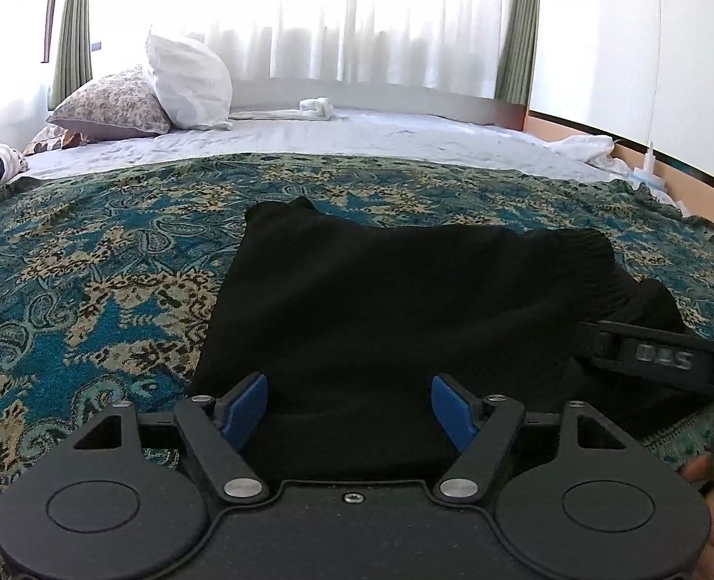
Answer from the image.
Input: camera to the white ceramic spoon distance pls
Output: I can't spot any white ceramic spoon.
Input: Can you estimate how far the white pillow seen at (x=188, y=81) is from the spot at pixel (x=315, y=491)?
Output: 1149 mm.
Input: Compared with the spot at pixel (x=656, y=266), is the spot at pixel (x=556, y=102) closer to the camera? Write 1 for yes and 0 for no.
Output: 0
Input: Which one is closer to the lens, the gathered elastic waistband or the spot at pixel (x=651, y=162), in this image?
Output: The gathered elastic waistband.
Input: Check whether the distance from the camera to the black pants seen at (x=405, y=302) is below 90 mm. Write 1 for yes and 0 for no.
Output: 0
